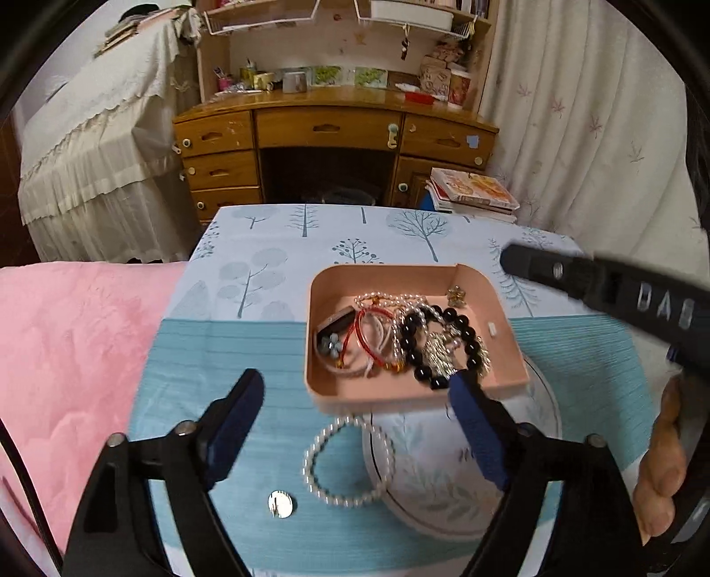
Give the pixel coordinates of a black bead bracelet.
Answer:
[413, 333]

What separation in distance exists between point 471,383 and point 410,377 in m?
0.14

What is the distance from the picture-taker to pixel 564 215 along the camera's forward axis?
0.53 metres

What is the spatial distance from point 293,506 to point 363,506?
2.06 inches

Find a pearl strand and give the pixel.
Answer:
(400, 302)

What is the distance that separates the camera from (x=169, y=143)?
2.547 feet

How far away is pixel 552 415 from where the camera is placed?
8.06 inches

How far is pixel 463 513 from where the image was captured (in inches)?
6.08

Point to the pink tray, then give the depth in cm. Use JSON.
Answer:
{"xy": [479, 284], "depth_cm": 25.6}

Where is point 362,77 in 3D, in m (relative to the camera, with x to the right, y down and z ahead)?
(0.047, -1.086, 0.991)

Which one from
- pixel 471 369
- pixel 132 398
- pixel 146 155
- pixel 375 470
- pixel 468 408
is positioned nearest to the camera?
pixel 468 408

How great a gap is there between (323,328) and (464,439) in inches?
6.16

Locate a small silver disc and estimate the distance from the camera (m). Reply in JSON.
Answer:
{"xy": [281, 505], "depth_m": 0.156}

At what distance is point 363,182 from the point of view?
1.23 metres

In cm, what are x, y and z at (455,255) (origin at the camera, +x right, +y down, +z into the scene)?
(13.6, -6.0, 33.9)

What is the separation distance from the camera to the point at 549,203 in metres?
0.58

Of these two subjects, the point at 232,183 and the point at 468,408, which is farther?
the point at 232,183

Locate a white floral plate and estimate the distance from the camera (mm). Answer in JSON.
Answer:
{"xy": [444, 488], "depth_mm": 170}

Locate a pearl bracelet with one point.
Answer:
[349, 462]

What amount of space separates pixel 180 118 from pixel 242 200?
0.45 m

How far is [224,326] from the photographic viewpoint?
253 millimetres

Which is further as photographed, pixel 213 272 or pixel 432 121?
pixel 432 121

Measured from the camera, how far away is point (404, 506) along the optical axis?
16.1 cm
